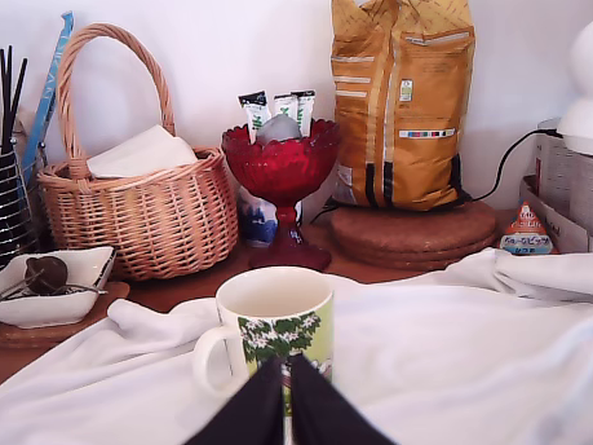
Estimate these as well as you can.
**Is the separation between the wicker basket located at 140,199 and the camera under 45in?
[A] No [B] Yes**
[B] Yes

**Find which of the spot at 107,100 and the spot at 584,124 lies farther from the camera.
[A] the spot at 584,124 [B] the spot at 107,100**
[B] the spot at 107,100

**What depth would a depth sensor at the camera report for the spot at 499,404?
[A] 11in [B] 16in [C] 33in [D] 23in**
[B] 16in

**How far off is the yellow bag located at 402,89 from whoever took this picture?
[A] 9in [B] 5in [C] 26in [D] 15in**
[C] 26in

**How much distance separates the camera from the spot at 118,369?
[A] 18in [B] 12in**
[A] 18in

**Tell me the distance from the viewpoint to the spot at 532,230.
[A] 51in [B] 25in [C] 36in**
[B] 25in

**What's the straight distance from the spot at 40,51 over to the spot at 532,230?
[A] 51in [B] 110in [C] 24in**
[C] 24in

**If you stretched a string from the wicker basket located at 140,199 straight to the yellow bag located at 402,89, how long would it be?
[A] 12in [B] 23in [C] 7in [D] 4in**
[A] 12in

